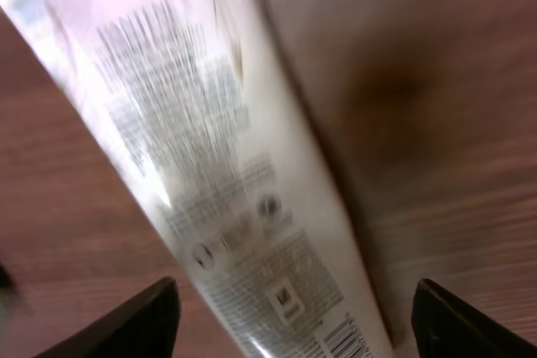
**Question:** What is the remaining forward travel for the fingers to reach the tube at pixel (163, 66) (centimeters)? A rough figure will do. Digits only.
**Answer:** 3

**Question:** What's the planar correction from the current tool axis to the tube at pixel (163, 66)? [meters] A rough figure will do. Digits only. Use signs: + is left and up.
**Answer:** 0.04, 0.06

